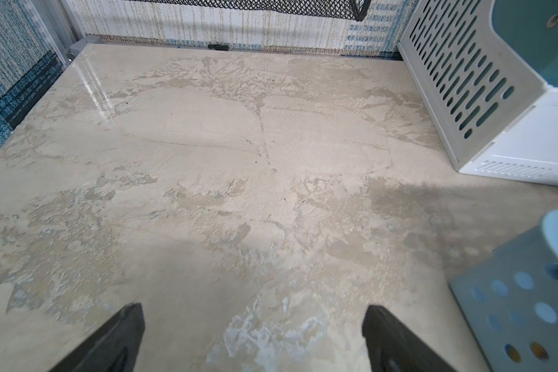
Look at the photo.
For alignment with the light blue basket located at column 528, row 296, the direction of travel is right.
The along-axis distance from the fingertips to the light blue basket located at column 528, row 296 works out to 2 cm.
